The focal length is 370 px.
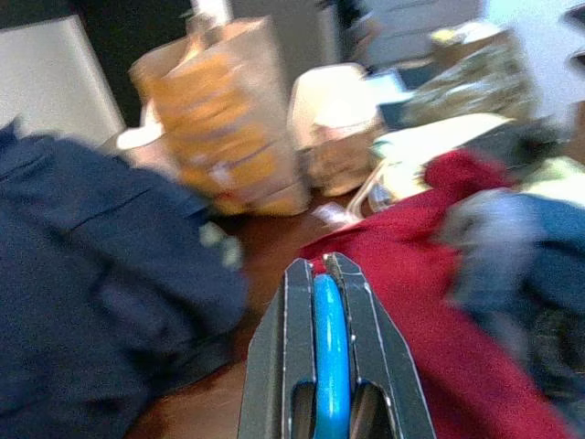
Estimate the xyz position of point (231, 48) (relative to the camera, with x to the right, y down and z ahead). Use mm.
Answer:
(-98, -248, 549)

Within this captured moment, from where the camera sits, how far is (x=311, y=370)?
66 millimetres

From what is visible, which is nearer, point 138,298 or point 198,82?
point 138,298

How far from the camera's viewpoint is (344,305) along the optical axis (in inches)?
3.30

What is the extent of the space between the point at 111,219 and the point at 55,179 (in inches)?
2.53

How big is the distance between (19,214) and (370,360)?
38.3 cm

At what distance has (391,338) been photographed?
7.5 cm

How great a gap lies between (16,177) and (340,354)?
40.3cm

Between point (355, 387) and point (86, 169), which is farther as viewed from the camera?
point (86, 169)

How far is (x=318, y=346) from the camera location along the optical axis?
7.2 centimetres

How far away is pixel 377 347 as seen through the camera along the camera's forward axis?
7.2 centimetres

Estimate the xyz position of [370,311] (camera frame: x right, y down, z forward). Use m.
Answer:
(0.016, 0.020, 0.080)

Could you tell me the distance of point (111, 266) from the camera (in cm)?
36.9

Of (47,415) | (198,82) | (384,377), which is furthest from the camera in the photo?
(198,82)

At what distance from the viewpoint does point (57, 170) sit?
37.3 cm

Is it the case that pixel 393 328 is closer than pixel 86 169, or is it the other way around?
pixel 393 328

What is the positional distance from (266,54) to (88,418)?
543mm

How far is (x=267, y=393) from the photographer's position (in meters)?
0.07

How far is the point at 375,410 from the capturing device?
66mm

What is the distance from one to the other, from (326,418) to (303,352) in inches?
0.46

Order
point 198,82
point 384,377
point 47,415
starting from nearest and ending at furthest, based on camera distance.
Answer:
point 384,377
point 47,415
point 198,82

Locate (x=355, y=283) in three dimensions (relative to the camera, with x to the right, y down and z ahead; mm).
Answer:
(14, 16, 89)
